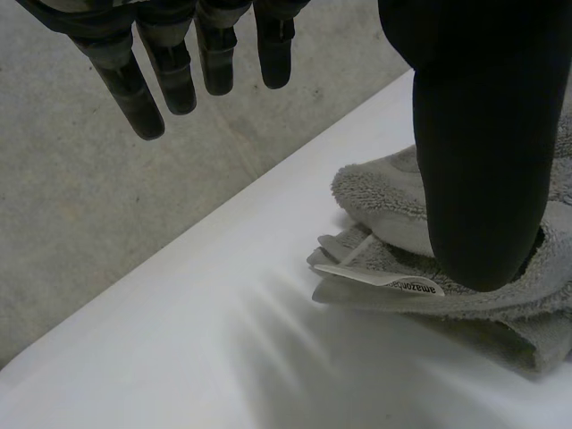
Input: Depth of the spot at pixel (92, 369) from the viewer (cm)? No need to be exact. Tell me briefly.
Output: Somewhere near 44 centimeters.
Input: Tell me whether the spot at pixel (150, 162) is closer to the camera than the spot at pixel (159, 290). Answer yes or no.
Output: no
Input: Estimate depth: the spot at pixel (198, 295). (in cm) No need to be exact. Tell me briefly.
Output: About 47 centimeters.
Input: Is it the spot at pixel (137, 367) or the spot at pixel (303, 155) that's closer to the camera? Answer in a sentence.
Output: The closer one is the spot at pixel (137, 367).
